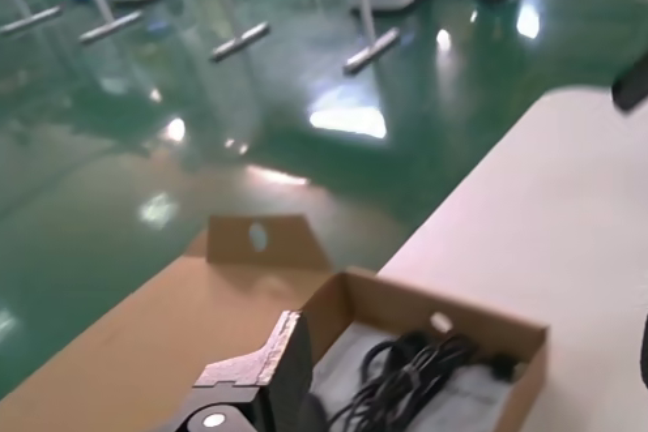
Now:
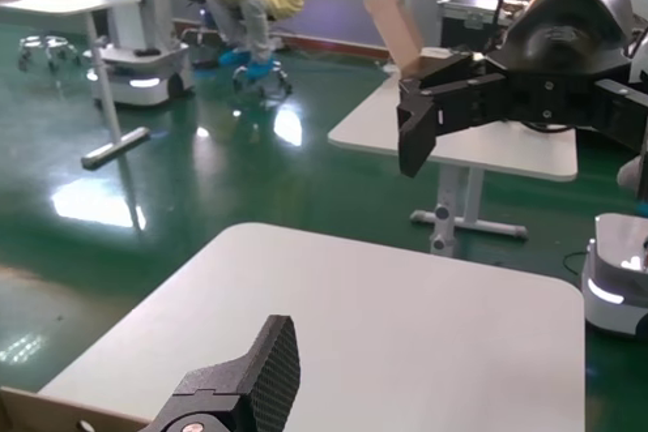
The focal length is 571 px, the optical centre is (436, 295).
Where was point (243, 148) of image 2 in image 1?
[484, 47]
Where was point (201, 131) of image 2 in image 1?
[444, 32]
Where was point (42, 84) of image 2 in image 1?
[303, 1]
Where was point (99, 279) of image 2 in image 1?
[366, 181]
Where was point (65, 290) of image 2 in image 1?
[338, 192]
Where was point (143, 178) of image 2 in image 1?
[394, 82]
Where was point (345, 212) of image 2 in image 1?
hidden
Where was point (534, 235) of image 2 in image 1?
out of view
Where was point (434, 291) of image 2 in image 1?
out of view
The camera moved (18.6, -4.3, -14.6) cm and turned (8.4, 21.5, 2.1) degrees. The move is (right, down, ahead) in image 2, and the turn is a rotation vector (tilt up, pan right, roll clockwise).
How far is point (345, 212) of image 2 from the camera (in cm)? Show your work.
Same point in image 1: hidden, so can't triangulate
Depth ≈ 256.9 cm
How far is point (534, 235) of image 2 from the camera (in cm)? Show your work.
Same point in image 1: out of view, so can't triangulate
Depth ≈ 261.2 cm
